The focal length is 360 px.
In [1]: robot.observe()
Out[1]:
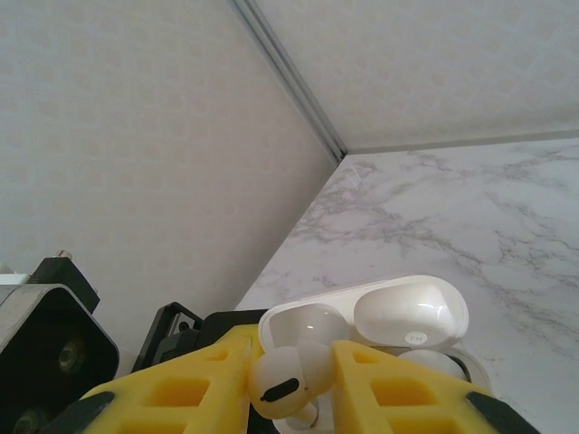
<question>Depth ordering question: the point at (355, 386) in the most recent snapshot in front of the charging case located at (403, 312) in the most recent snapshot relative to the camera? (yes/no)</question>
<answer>yes</answer>
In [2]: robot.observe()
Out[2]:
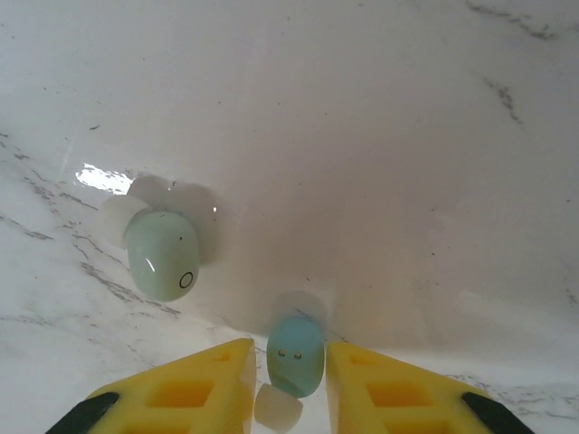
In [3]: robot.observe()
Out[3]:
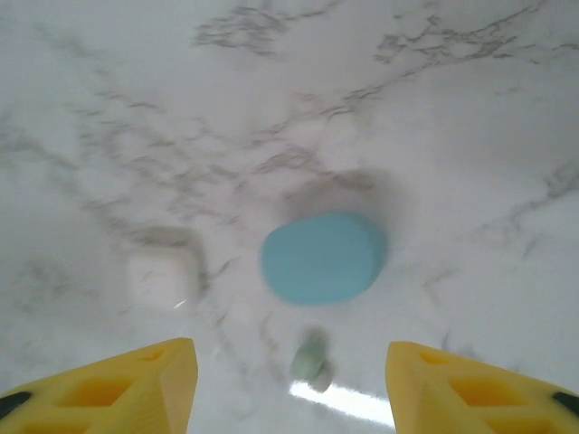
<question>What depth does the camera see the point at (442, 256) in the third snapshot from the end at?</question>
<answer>approximately 50.5 centimetres</answer>
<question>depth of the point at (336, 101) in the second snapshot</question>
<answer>approximately 7.1 centimetres</answer>
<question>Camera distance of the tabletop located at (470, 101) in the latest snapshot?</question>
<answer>approximately 14.3 centimetres</answer>
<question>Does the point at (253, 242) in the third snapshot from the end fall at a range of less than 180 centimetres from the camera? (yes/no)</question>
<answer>yes</answer>
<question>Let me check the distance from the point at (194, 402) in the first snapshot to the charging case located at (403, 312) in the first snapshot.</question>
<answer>approximately 7.6 centimetres</answer>
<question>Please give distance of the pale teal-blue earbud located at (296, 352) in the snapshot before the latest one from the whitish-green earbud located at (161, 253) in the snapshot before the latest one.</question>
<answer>approximately 4.2 centimetres</answer>
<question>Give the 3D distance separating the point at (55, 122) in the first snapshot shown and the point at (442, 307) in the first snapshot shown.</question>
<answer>approximately 60.2 centimetres</answer>
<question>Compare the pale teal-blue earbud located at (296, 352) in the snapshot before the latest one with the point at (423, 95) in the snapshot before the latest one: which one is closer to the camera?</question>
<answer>the point at (423, 95) in the snapshot before the latest one</answer>
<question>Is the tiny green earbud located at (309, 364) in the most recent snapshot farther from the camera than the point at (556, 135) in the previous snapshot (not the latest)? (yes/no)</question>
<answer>yes</answer>
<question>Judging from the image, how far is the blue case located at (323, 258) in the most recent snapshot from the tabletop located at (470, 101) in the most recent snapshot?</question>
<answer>approximately 8.8 centimetres</answer>
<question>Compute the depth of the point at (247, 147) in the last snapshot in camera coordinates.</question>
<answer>approximately 20.4 centimetres</answer>
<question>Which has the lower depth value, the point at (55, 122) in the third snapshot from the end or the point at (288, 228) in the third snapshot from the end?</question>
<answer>the point at (55, 122) in the third snapshot from the end</answer>
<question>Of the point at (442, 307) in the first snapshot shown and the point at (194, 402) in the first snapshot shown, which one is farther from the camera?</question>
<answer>the point at (442, 307) in the first snapshot shown</answer>
